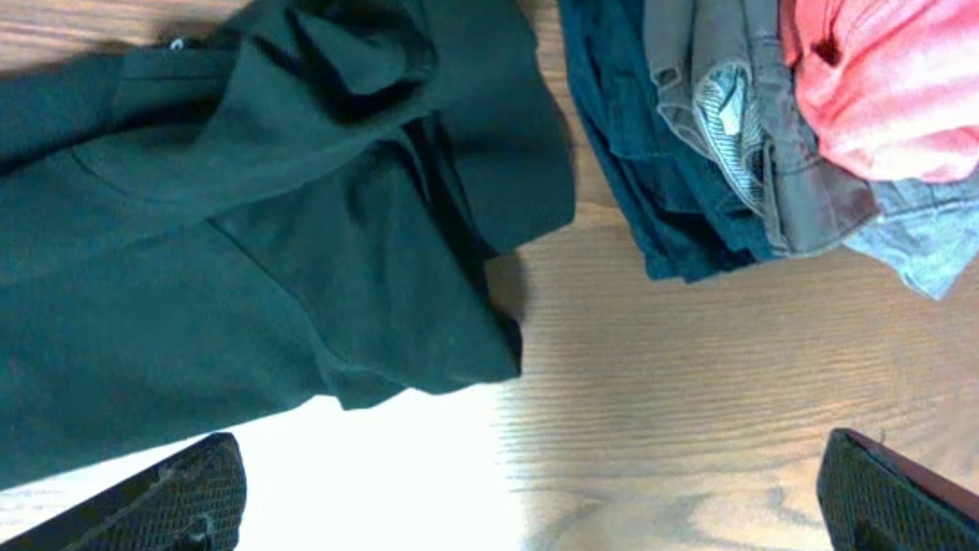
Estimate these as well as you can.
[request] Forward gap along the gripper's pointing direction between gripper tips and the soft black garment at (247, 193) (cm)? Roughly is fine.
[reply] 16 cm
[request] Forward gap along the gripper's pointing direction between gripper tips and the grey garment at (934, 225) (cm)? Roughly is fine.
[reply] 21 cm
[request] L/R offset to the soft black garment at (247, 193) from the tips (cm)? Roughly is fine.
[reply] 12 cm left
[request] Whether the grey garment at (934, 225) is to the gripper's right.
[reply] yep
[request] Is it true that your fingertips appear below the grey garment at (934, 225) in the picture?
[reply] yep
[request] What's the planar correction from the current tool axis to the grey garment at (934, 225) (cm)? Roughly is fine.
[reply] 21 cm right, 3 cm down
